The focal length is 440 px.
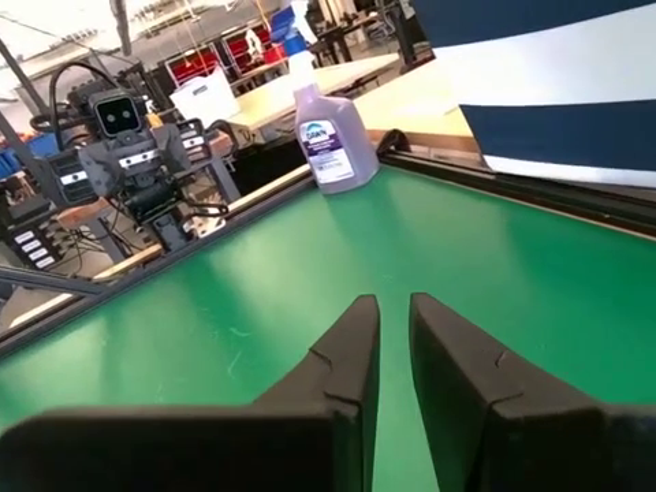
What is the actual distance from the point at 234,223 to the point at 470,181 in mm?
424

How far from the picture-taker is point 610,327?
0.290m

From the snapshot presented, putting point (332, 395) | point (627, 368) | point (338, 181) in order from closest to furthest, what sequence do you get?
point (332, 395) < point (627, 368) < point (338, 181)

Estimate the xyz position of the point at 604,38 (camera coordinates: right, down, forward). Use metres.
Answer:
(0.199, -0.149, 0.307)

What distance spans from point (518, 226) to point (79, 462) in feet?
1.509

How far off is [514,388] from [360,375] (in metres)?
0.023

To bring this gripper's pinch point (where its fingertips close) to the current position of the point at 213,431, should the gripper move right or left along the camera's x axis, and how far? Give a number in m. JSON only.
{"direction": "left", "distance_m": 0.025}

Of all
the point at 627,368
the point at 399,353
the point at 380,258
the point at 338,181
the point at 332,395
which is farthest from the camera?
the point at 338,181

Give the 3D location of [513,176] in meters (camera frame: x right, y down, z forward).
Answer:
(0.215, -0.080, 0.504)

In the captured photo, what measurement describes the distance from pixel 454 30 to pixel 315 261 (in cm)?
30.4

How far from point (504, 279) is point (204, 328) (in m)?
0.347

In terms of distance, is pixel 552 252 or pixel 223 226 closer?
pixel 552 252

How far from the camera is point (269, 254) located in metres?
0.645

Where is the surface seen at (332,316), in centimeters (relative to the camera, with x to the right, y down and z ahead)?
(0.5, 7.1, 44.6)

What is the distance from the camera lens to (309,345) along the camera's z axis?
0.422 metres

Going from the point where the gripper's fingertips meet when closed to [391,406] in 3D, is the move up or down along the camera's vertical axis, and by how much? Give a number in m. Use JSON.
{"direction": "down", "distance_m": 0.096}

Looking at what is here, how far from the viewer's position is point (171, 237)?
29.90 inches

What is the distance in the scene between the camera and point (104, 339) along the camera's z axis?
24.95 inches

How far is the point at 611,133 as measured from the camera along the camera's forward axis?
13.93 inches

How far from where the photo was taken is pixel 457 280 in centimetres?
40.9

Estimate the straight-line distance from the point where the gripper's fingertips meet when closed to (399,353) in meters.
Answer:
0.264

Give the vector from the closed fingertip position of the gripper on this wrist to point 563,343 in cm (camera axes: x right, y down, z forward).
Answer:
(14.6, 4.8, 18.7)

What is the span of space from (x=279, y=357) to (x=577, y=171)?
1.108 ft

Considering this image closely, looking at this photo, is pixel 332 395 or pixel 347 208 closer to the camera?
pixel 332 395

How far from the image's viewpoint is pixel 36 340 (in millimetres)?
738

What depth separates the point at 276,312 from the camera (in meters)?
0.500
